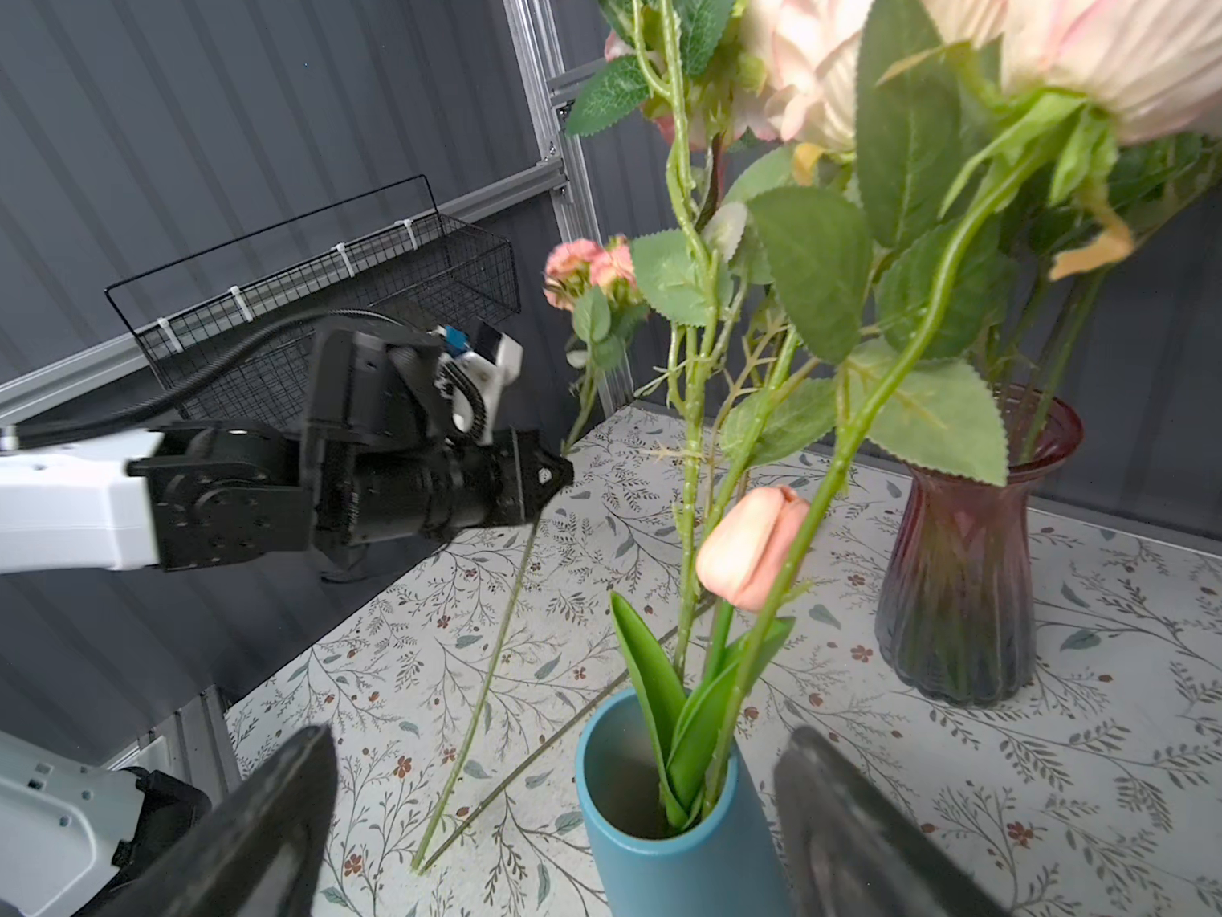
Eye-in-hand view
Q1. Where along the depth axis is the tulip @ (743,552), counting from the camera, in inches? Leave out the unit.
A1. 7.7

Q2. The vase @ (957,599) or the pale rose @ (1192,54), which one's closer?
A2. pale rose

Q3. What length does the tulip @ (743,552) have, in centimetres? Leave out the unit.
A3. 4.3

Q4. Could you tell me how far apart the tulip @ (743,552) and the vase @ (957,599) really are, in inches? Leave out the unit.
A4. 10.5

